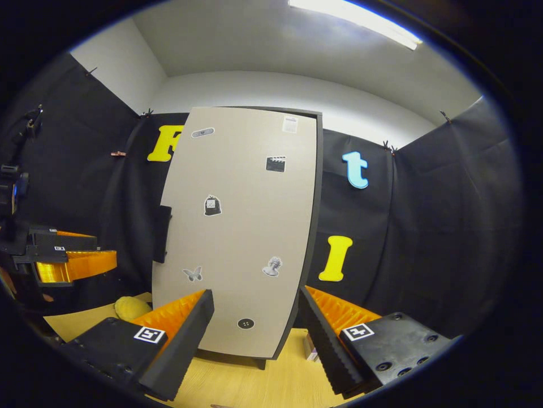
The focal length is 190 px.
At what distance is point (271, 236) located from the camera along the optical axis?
338mm

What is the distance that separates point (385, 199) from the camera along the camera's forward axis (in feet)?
2.887

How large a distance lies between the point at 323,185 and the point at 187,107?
1082 mm

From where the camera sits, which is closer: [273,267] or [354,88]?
[273,267]

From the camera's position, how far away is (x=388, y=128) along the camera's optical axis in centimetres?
104.8

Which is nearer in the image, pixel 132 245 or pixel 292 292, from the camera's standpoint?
pixel 292 292

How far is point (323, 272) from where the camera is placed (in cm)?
82.7

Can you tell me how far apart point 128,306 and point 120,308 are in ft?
0.140

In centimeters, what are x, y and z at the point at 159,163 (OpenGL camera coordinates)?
(-60.7, 26.0, -83.5)

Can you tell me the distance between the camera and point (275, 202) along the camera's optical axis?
1.153 feet

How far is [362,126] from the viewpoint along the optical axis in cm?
103.6

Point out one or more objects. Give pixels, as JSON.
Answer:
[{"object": "handle", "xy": [163, 234]}]

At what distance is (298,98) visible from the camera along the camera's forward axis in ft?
3.540

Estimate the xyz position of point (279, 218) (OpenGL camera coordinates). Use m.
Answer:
(0.015, -0.031, -0.345)

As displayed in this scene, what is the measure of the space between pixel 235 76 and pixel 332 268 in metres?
1.722

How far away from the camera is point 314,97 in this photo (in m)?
1.092

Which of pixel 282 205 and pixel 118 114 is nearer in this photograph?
pixel 282 205

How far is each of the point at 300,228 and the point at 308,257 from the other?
0.067m
